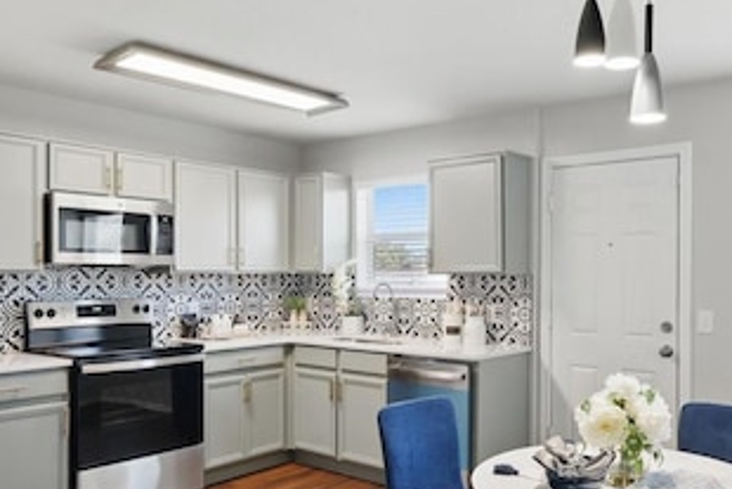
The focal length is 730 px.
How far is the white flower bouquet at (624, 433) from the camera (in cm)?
207.4
